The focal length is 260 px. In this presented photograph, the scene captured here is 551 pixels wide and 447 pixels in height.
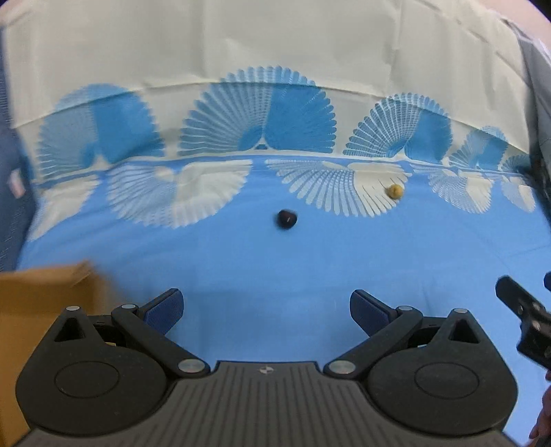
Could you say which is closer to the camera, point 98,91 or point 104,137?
point 98,91

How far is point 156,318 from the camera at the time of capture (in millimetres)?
104

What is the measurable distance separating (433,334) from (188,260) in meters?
0.299

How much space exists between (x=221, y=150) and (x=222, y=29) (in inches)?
8.06

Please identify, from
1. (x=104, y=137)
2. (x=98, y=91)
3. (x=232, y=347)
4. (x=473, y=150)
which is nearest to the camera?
(x=232, y=347)

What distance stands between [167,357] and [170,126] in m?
0.388

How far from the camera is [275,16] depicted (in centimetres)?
28.0

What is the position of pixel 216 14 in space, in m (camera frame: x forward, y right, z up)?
(0.264, -0.075, 0.309)

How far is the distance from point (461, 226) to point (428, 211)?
8.6 cm

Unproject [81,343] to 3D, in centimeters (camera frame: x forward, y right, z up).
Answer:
(5.7, -5.7, -3.5)

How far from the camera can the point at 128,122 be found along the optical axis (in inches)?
13.65

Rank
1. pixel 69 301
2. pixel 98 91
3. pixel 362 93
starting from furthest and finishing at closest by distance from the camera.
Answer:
pixel 362 93 → pixel 98 91 → pixel 69 301

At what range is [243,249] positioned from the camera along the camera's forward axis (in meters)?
0.341

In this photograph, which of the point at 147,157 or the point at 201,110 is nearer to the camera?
the point at 201,110

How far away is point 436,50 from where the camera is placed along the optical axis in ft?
1.038

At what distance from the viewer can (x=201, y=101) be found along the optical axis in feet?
1.152

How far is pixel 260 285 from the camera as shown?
0.313 meters

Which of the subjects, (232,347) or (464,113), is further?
(464,113)

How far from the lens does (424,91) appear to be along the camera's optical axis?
1.236ft

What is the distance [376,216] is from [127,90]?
0.449 m

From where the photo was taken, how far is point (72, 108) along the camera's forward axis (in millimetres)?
297

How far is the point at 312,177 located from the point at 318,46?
224mm

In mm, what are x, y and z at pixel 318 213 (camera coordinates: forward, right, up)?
(384, 75, 26)
